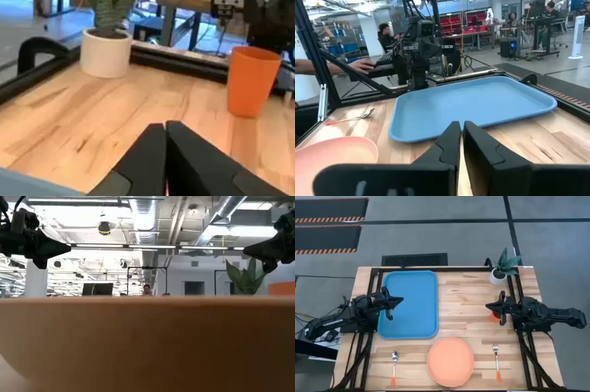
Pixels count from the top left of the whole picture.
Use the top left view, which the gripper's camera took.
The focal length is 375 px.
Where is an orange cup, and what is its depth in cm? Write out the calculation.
Pixel: (254, 81)
Opposite edges: (240, 117), (258, 48)
Apparent size = √((258 − 240)² + (117 − 48)²) = 71 px
True size ≈ 11.6 cm
Depth = focal length × true size ÷ apparent size = 375 × 11.6 ÷ 71 = 61.3 cm
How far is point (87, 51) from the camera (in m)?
0.677
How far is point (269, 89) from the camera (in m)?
0.580
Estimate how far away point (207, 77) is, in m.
0.746
